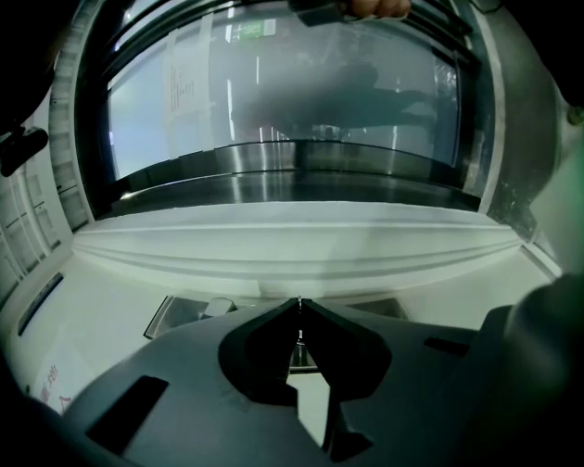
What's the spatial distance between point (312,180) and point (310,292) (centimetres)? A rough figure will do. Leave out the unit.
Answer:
42
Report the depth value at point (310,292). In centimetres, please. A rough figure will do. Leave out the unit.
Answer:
17
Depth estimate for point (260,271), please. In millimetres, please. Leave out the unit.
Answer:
178
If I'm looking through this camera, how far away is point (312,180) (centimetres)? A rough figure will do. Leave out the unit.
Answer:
48
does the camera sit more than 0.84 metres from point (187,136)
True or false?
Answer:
False
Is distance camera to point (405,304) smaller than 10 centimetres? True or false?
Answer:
False
